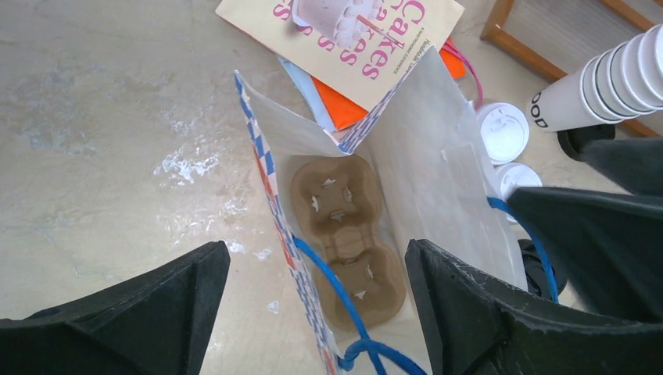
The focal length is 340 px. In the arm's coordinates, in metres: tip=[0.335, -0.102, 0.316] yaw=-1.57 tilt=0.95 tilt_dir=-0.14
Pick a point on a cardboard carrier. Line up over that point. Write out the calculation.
Cardboard carrier: pixel (348, 250)
Where the gripper would land: (286, 232)
Error right in the picture ≈ 0.076 m
Error up in the picture ≈ -0.021 m
Picture right, in the arm's axes = (cos(yaw), sin(yaw)) = (cos(-1.57), sin(-1.57)) = (0.001, -1.000)
Picture up, in the arm's axes = (-sin(yaw), cos(yaw)) = (1.000, 0.001)
Move = error right * picture right + error up * picture up = 0.076 * (0.001, -1.000) + (-0.021) * (1.000, 0.001) = (-0.021, -0.076) m
New position = tip + move = (0.335, -0.102) + (-0.021, -0.076) = (0.314, -0.178) m
Distance to move = sqrt((-0.021)^2 + (-0.076)^2) = 0.079 m
Lined up already (within 0.02 m)? 0.079 >= 0.02, so no
